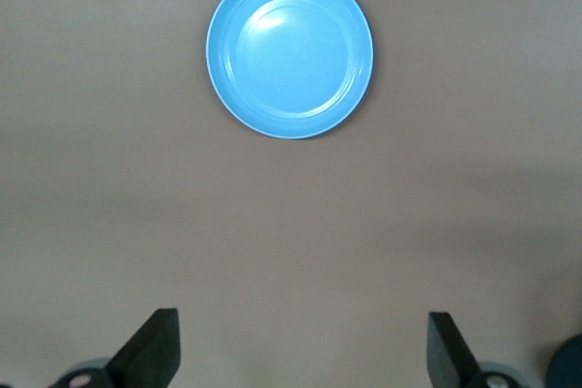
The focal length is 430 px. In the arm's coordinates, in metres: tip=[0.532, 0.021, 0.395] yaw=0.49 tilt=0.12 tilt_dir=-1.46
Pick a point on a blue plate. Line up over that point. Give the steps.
Blue plate: at (290, 50)
Where the gripper would land: (337, 146)
Gap right in the picture ≈ -0.055 m
Gap up in the picture ≈ 0.119 m
Picture right, in the arm's axes = (cos(yaw), sin(yaw)) = (cos(0.49), sin(0.49)) = (0.882, 0.471)
Picture up, in the arm's axes = (-sin(yaw), cos(yaw)) = (-0.471, 0.882)
Move = gap right × picture right + gap up × picture up = -0.055 × (0.882, 0.471) + 0.119 × (-0.471, 0.882) = (-0.105, 0.079) m
Goal = tip + move = (0.532, 0.021) + (-0.105, 0.079) = (0.427, 0.100) m
Length of the move = √((-0.105)² + 0.079²) = 0.131 m
Lined up before the move (within 0.02 m)? 0.131 ≥ 0.02, so no
